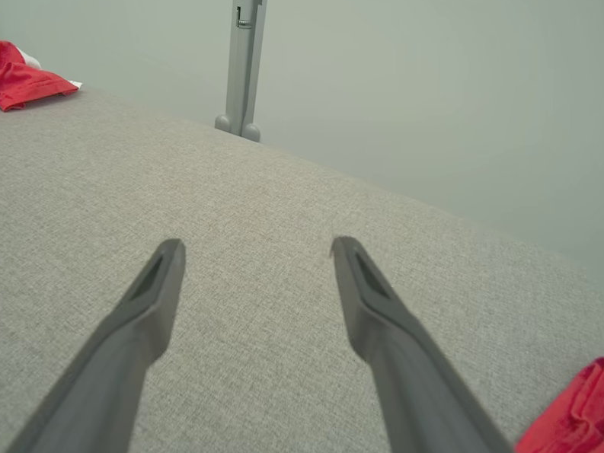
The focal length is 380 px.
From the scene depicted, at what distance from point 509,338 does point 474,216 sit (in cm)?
44.7

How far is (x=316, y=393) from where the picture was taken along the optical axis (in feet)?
0.590

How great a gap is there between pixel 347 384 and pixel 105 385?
14.7 centimetres

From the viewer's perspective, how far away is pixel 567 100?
52.7 centimetres

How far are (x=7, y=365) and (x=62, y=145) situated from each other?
0.229 metres

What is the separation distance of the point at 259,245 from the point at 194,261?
46 mm

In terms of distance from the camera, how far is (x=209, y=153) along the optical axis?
1.173 ft

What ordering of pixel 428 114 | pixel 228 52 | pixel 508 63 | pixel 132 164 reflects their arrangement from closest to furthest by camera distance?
pixel 132 164
pixel 508 63
pixel 428 114
pixel 228 52

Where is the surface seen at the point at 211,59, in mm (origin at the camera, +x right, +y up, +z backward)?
(-177, 331, -718)

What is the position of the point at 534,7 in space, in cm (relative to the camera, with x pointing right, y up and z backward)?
(28.6, 27.2, -49.6)

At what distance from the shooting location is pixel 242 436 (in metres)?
0.158

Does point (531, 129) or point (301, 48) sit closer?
point (531, 129)

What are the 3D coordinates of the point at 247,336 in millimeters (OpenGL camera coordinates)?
(-29, -57, -195)

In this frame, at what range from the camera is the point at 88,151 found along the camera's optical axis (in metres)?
0.316

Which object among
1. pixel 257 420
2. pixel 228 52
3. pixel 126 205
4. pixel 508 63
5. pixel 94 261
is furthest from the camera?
pixel 228 52

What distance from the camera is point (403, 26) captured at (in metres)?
0.568

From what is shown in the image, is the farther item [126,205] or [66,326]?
[126,205]

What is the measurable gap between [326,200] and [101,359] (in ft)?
0.895

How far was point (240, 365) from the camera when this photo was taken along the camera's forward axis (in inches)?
7.14

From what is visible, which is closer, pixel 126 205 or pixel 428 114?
pixel 126 205

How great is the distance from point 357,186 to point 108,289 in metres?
0.240

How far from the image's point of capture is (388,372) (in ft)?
0.246

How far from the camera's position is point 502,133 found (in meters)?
0.578
